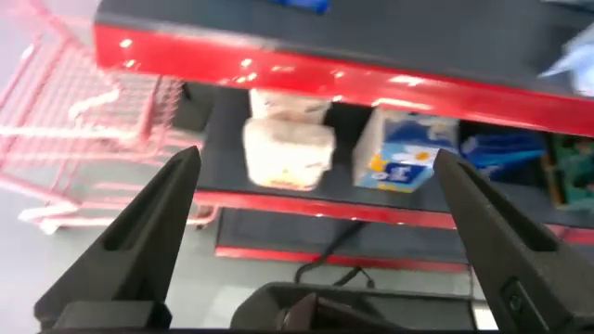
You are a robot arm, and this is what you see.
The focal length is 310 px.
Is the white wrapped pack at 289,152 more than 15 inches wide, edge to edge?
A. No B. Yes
A
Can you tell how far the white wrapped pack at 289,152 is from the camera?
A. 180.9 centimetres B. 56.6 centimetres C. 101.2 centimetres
B
